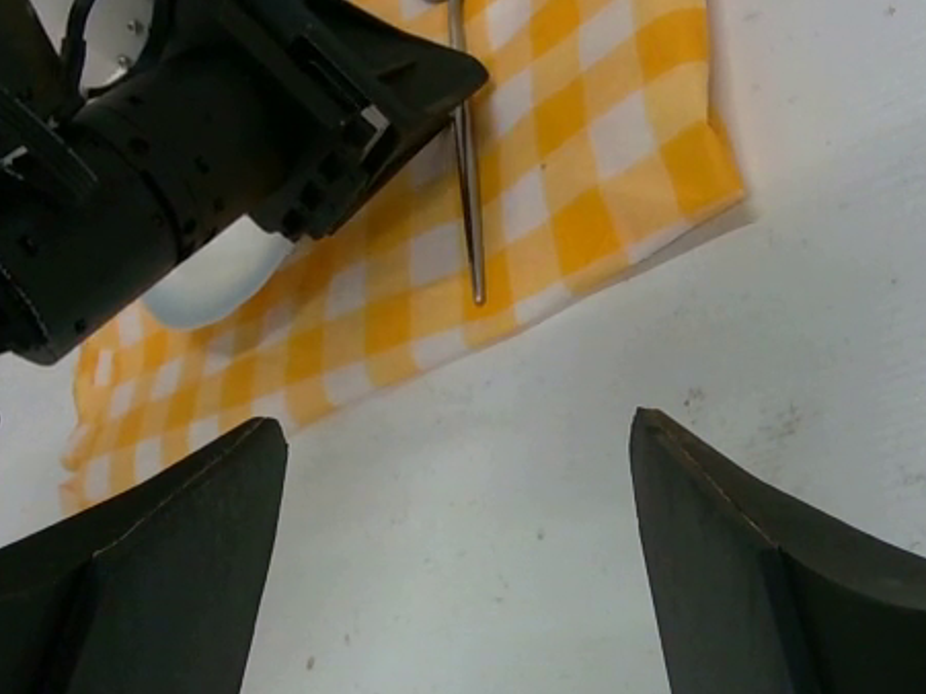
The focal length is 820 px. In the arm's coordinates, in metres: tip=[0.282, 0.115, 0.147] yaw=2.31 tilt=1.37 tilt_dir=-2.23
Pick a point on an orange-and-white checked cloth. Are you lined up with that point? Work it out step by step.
Orange-and-white checked cloth: pixel (600, 150)
Going straight down, the gripper lands at: (749, 524)
Gap right in the picture: about -0.023 m
Gap up in the picture: about 0.129 m
Picture right, in the arm's axes = (cos(yaw), sin(yaw)) = (cos(2.31), sin(2.31)) = (-0.674, 0.739)
Picture up, in the arm's axes = (-sin(yaw), cos(yaw)) = (-0.739, -0.674)
Move = gap right * picture right + gap up * picture up = -0.023 * (-0.674, 0.739) + 0.129 * (-0.739, -0.674) = (-0.080, -0.104) m
Goal = tip + move = (0.282, 0.115) + (-0.080, -0.104) = (0.202, 0.011) m
Distance to move = sqrt((-0.080)^2 + (-0.104)^2) = 0.131 m
Lined up (within 0.02 m)? 0.131 >= 0.02, so no
